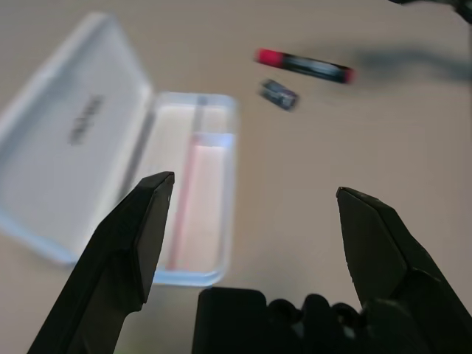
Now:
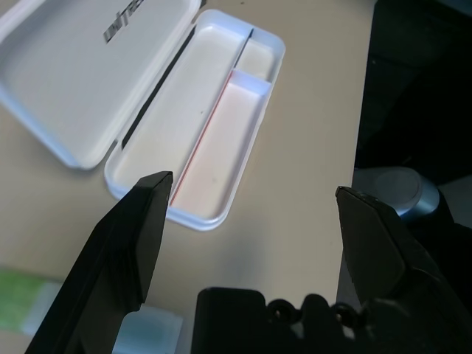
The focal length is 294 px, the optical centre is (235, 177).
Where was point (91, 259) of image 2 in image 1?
on the gripper
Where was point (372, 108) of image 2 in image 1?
out of view
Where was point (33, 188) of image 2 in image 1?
hidden
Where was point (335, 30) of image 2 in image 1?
[444, 116]
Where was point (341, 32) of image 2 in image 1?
[451, 117]
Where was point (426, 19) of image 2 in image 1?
out of view
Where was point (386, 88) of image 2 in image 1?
out of view
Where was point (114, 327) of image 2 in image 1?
on the gripper
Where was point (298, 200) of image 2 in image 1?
hidden
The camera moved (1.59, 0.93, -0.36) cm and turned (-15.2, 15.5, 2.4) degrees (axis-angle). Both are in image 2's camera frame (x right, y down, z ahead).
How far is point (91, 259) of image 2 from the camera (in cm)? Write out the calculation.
Same point in image 1: it moves with the camera, so can't triangulate
Depth by eye ≈ 7.2 cm
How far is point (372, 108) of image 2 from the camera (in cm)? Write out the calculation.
Same point in image 1: out of view, so can't triangulate
Depth by eye ≈ 159.2 cm
